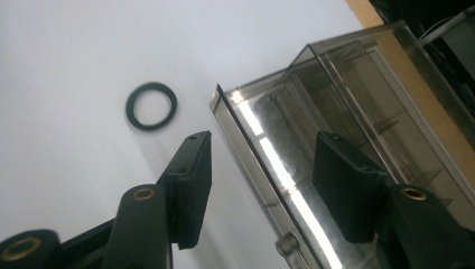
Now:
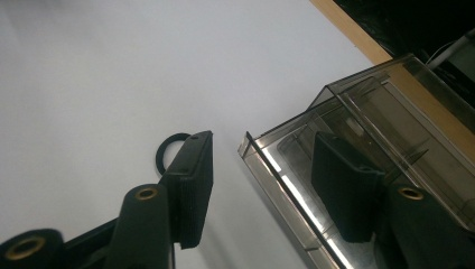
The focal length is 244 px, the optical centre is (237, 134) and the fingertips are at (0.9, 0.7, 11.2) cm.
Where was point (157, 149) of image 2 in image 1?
[128, 96]
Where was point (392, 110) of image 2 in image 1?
[374, 80]
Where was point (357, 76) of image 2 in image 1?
[343, 39]
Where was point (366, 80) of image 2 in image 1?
[351, 43]
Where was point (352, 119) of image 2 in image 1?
[331, 86]
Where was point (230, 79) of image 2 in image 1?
[211, 27]
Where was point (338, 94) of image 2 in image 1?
[319, 56]
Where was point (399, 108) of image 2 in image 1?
[381, 78]
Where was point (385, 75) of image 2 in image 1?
[373, 42]
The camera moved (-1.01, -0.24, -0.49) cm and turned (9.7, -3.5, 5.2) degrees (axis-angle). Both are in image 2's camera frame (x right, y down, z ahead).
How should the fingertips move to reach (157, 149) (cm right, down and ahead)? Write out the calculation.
Match in image 1: (128, 96)
Lens distortion: small
Without the rotation = (128, 96) rotated by (-9.7, 3.5, -5.2) degrees = (145, 147)
Disparity in x = 145 - 157 = -12 px
Pixels from centre = 145 - 237 = -92 px
Depth = (focal length * move right - pixels from centre * move ahead) / disparity = (244 * (-1.01) - (-92) * (-0.49)) / (-12) = (-246.44 - 45.08) / (-12) = -291.52 / (-12) = 24.3 cm
Right of the camera = (x - centre x) * depth / focal length = (157 - 237) * 24.3 / 244 = -8.0 cm
Down from the camera = (y - centre y) * depth / focal length = (149 - 134) * 24.3 / 244 = 1.5 cm
From the fingertips = (right, down, depth) - fingertips = (-8.0, 1.5, 24.3) - (0.9, 0.7, 11.2) = (-8.9, 0.8, 13.1) cm
Would closing now pinch that exact spot? no
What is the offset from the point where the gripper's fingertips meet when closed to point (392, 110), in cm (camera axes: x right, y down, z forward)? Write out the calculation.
Match in image 1: (374, 80)
Lens distortion: small
Without the rotation = (374, 80) rotated by (-9.7, 3.5, -5.2) degrees = (386, 108)
Disparity in x = 386 - 392 = -6 px, too small to triangulate
Depth ≈ 25.1 cm
Right of the camera ≈ 16.1 cm
Down from the camera ≈ -2.5 cm
From the fingertips = (right, down, depth) - fingertips = (16.1, -2.5, 25.1) - (0.9, 0.7, 11.2) = (15.2, -3.2, 13.9) cm
Would closing now pinch that exact spot? no
